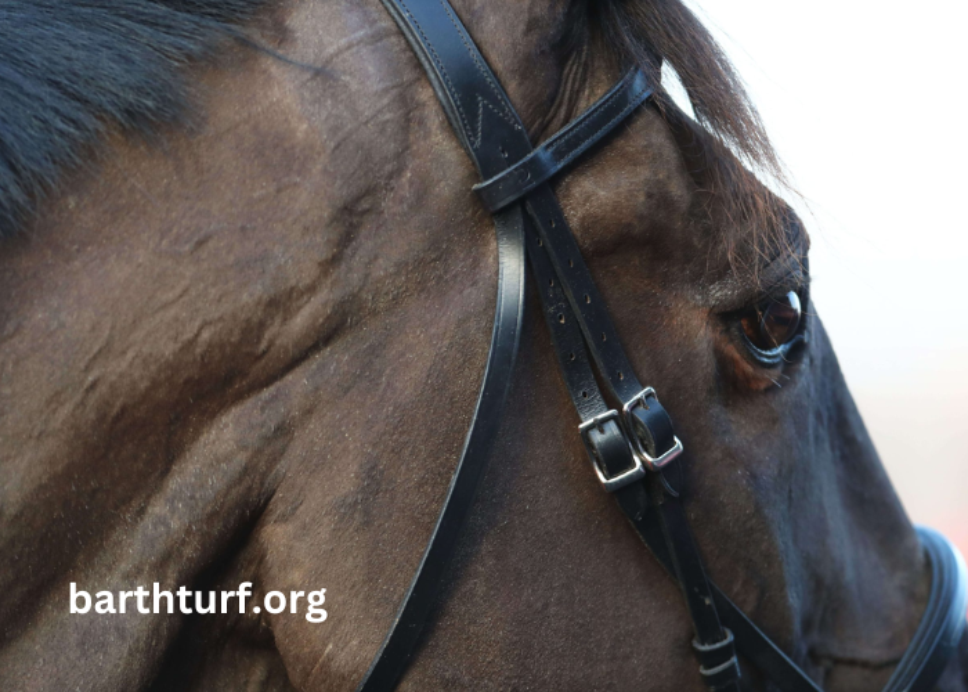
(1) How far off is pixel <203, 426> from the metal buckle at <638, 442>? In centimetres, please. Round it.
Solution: Roughly 23 centimetres.
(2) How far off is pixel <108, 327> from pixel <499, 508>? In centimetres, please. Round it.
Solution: Roughly 22 centimetres.
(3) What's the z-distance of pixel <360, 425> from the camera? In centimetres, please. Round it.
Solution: Its depth is about 58 centimetres.
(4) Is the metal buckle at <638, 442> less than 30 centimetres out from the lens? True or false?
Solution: False.
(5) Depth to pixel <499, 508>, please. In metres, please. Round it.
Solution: 0.60 metres from the camera.
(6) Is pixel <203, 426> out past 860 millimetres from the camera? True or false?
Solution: False.
